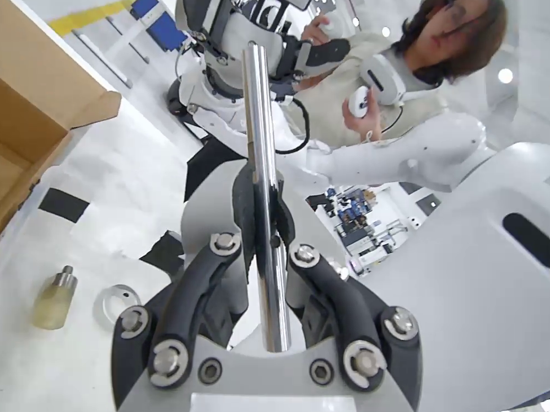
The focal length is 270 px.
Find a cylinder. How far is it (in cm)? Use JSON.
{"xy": [55, 299], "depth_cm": 23.0}
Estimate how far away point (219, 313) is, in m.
0.084
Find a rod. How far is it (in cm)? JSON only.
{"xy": [260, 128], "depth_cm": 12.5}
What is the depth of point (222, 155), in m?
0.983
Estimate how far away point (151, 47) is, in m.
2.602
